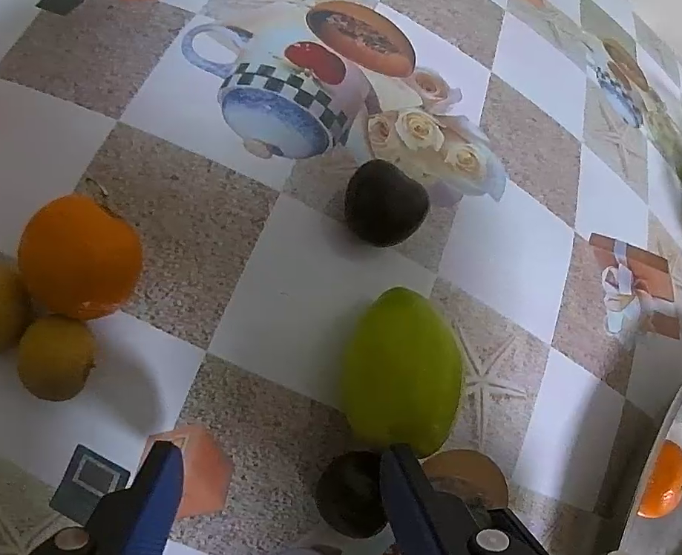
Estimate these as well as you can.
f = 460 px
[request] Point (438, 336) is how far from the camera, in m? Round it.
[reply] Approx. 0.13 m
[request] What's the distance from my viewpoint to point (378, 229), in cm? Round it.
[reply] Approx. 15 cm
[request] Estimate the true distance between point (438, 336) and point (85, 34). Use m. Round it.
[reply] Approx. 0.18 m
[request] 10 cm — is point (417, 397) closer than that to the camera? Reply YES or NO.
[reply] NO
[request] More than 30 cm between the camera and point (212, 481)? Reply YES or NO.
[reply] NO
